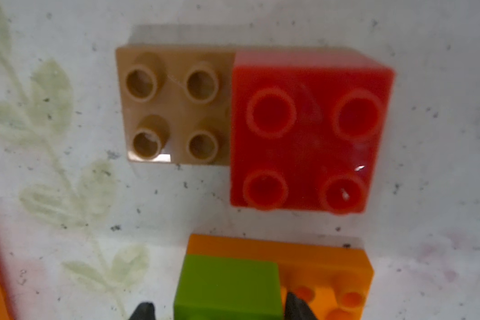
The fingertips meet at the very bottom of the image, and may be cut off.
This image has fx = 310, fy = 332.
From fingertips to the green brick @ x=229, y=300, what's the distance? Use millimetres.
9mm
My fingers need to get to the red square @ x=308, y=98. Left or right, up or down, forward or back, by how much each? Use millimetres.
right 17mm, up 69mm, back 5mm
